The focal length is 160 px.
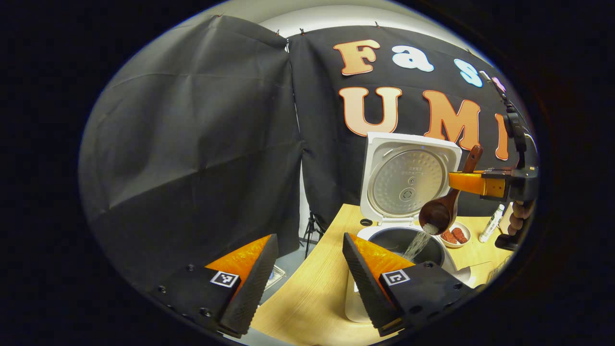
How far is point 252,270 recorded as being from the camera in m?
0.080

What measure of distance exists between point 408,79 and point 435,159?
62.9 centimetres

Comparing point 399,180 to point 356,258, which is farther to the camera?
point 399,180

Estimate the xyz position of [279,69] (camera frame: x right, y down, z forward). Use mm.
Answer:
(-165, -718, 705)

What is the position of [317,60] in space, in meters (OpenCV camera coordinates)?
(0.069, -0.867, 0.750)

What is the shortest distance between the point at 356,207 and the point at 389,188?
0.512 m

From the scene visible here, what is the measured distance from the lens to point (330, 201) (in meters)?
1.089

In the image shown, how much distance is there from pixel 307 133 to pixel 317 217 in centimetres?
72.2

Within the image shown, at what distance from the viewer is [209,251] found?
17.79 inches

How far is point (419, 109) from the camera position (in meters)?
0.551

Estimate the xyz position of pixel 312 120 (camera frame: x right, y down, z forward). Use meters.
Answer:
(0.029, -0.388, 0.907)

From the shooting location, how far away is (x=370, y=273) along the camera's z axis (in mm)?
74

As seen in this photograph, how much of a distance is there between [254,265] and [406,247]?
0.440 metres

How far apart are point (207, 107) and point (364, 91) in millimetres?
764

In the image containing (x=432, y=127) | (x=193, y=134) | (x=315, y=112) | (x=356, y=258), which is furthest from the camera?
(x=315, y=112)

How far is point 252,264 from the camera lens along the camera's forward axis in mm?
88

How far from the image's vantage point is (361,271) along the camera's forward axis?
0.276 feet

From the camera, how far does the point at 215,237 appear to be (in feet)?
1.599

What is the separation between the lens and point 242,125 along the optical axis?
570 mm

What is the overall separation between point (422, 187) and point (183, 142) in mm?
708

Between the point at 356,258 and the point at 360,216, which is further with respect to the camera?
the point at 360,216

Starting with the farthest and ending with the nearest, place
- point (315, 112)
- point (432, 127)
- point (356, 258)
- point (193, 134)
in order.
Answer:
1. point (315, 112)
2. point (432, 127)
3. point (193, 134)
4. point (356, 258)

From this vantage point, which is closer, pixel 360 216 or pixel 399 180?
pixel 399 180
